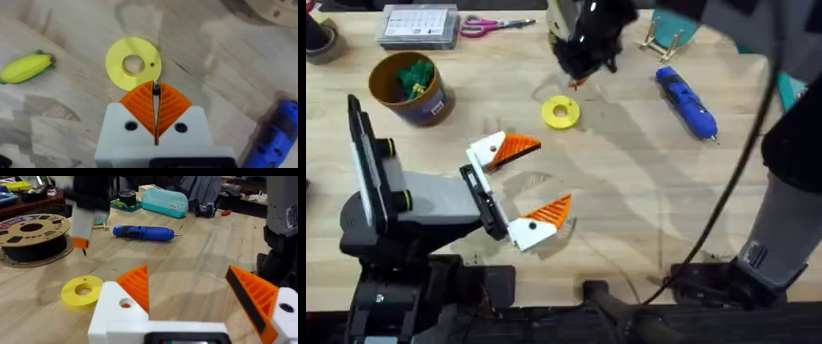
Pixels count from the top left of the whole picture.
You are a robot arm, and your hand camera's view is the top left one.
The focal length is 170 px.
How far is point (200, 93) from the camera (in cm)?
31.4
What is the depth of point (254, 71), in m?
0.299
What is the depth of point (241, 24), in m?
0.272
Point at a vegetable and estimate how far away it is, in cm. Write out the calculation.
Position in the image: (26, 67)
Opposite edges: (22, 57), (31, 78)
Size in the image = √((31 - 22)² + (78 - 57)²) = 23 px
Physical size ≈ 3.5 cm
Distance from the camera = focal length × physical size / size in the image = 170 × 3.5 / 23 = 25.9 cm
